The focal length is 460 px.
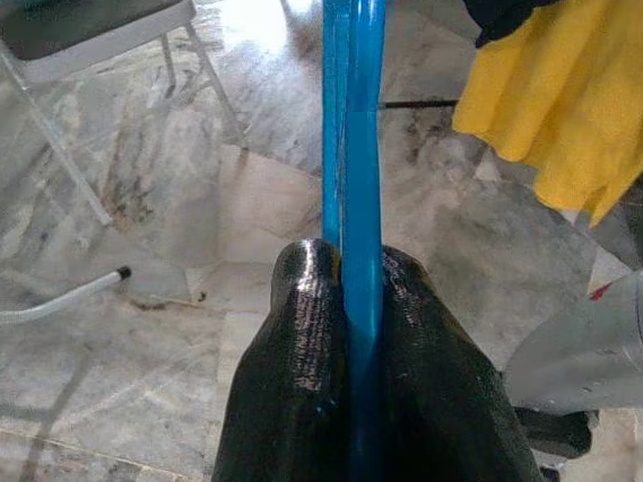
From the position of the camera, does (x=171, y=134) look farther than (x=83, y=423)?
Yes

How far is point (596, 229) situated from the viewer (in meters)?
1.004

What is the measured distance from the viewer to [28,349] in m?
0.904

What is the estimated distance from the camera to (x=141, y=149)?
124.0 centimetres

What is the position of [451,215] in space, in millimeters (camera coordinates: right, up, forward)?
(296, 59, 1046)

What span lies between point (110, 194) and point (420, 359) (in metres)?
1.216

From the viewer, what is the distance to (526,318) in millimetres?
889

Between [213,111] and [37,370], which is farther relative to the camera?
[213,111]

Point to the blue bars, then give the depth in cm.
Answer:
(354, 137), 7.8 cm

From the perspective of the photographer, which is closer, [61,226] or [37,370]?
[37,370]

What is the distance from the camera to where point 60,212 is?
43.78 inches

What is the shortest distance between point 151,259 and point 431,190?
26.09 inches

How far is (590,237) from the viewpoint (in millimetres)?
992

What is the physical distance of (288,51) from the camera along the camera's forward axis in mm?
1495

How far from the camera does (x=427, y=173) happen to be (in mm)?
1128

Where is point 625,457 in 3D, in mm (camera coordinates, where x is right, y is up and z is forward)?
(498, -355, 756)

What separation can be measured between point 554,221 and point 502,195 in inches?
4.93

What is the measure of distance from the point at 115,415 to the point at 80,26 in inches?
28.68
